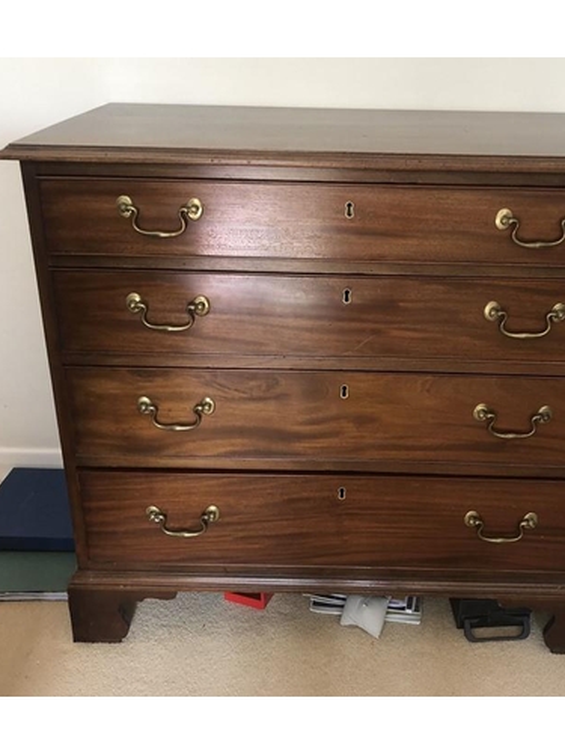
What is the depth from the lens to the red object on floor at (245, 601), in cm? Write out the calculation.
Opposite edges: (224, 598), (271, 599)
Actual span across the line of sight ≈ 9.7 cm
Apparent span = sqrt((271 - 224)^2 + (599 - 598)^2) = 47 px
Focal length ≈ 760 px
Distance = focal length * actual span / apparent span = 760 * 9.7 / 47 = 156.9 cm
